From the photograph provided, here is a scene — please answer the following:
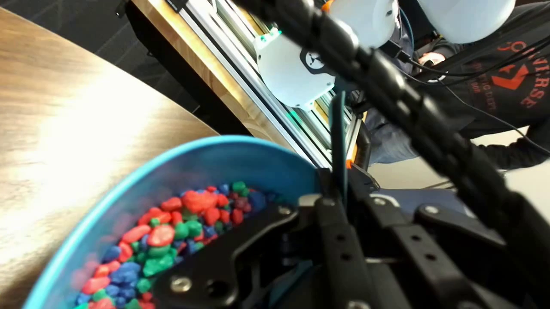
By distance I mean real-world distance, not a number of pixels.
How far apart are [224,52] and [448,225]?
0.529 meters

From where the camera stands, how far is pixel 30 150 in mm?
136

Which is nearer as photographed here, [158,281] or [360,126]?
[158,281]

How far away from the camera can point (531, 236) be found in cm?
9.2

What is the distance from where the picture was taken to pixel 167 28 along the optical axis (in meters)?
0.534

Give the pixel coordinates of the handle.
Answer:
(338, 133)

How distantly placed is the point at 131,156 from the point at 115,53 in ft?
5.055

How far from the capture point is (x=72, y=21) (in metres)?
1.360

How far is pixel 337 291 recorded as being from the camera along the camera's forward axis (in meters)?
0.073

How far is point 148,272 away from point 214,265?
0.195ft

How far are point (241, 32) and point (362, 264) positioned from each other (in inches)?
23.22

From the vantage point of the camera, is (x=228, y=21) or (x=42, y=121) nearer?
(x=42, y=121)

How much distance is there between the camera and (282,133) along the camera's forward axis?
2.067 feet

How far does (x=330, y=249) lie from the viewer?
91mm

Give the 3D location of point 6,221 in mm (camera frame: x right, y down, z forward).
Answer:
(-105, 26, 122)

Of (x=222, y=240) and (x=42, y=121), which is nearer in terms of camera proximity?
(x=222, y=240)

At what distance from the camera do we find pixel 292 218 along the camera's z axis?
4.58 inches

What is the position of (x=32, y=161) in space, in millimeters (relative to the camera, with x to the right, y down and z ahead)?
(-105, 2, 135)
